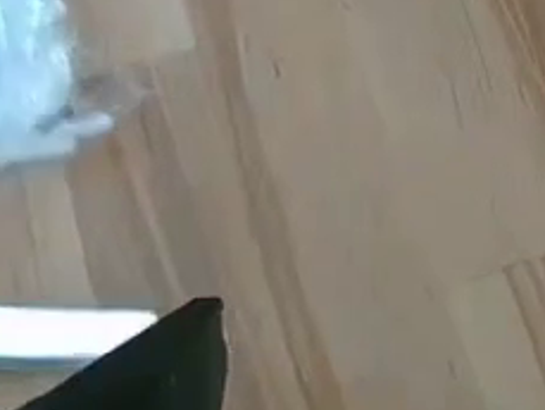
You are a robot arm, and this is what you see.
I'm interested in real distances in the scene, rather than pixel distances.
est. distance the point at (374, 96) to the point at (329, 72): 15 mm
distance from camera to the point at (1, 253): 209 mm
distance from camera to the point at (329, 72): 221 mm
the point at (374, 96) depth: 219 mm
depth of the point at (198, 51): 225 mm
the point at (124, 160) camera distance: 216 mm
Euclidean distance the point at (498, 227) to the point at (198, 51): 99 mm
